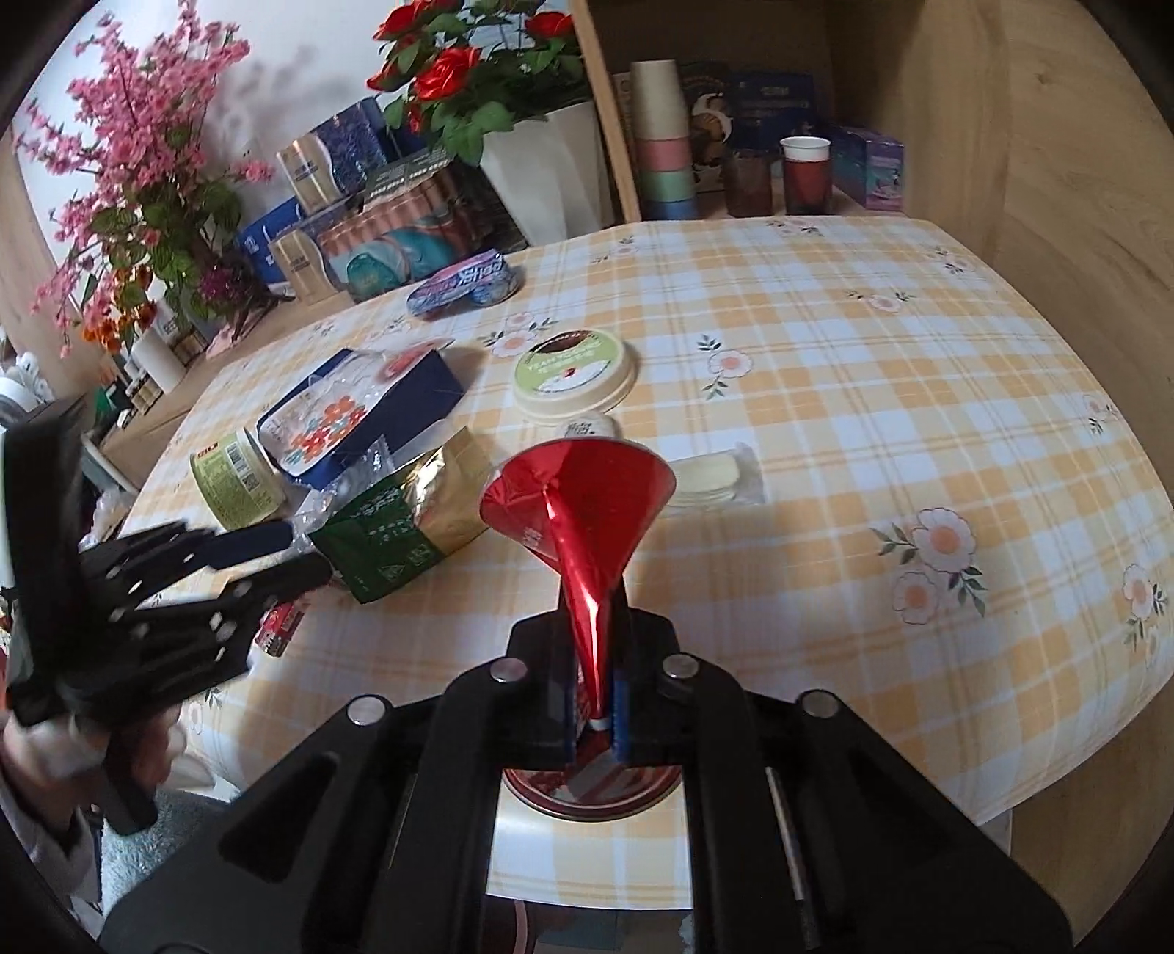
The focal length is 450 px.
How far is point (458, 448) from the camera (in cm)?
22.9
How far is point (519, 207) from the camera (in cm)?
50.1
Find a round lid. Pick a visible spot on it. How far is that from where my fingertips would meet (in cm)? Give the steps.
Where the fingertips would meet: at (592, 595), depth ~ 12.9 cm
Round lid: at (577, 372), depth ~ 28.9 cm
Forward = object depth - fingertip depth = 28.9 - 12.9 = 16.0 cm
Right of the fingertips ~ -0.8 cm
Down from the fingertips ~ -10.0 cm
Straight-line distance = sqrt(forward**2 + right**2 + down**2) = sqrt(16.0**2 + (-0.8)**2 + (-10.0)**2) = 18.9 cm
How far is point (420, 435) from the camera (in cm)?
30.6
